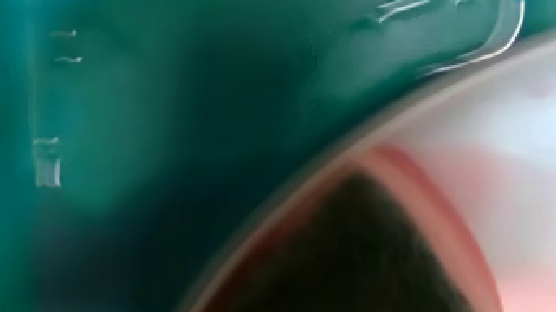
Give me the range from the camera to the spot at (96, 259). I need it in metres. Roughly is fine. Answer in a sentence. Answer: The depth of the spot at (96, 259) is 0.10 m.
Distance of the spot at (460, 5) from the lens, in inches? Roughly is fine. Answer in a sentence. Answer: Along the camera's viewing axis, the spot at (460, 5) is 4 in out.
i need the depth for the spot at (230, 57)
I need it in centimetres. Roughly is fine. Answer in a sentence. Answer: The spot at (230, 57) lies at roughly 9 cm from the camera.
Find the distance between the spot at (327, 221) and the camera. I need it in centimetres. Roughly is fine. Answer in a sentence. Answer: In this image, the depth of the spot at (327, 221) is roughly 9 cm.
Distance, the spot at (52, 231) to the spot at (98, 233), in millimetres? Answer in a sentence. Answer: The straight-line distance between the spot at (52, 231) and the spot at (98, 233) is 9 mm.
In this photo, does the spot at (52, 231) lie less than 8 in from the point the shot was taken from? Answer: Yes.
